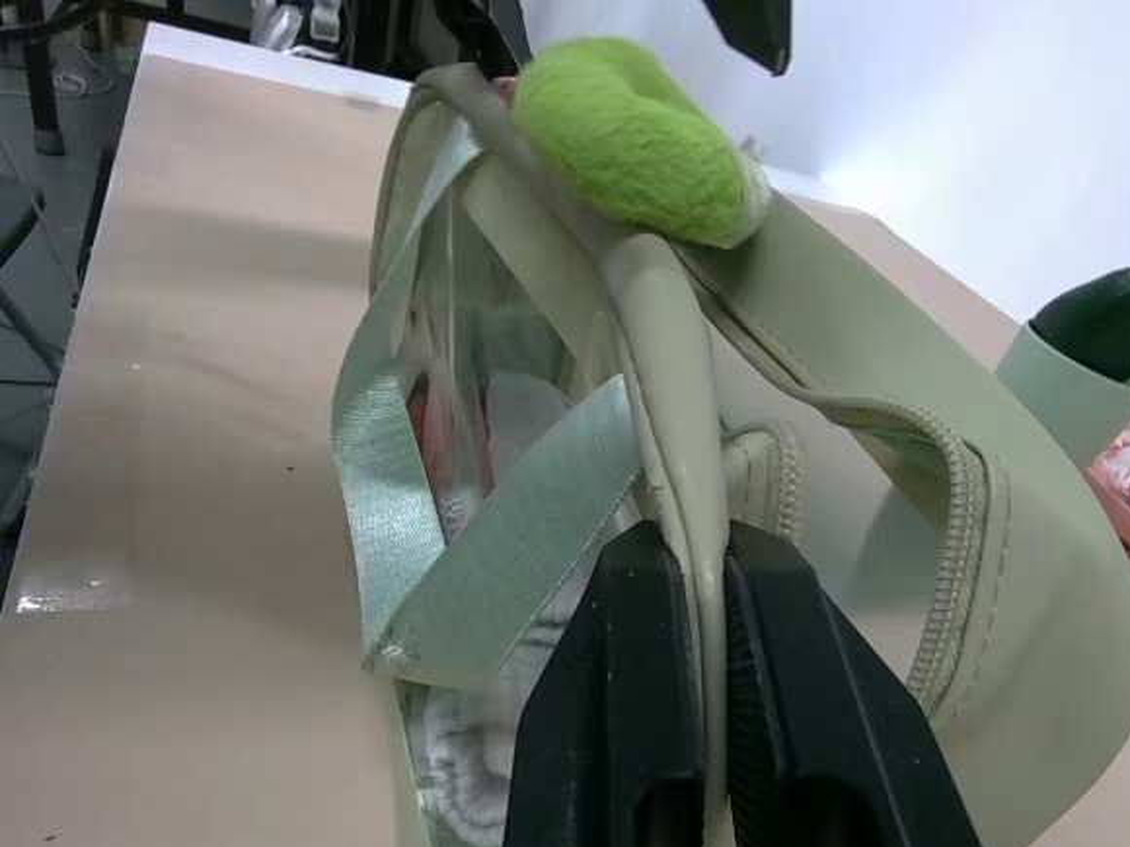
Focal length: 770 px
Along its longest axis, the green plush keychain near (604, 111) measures 4.7 centimetres.
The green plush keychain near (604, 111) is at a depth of 12.0 centimetres.
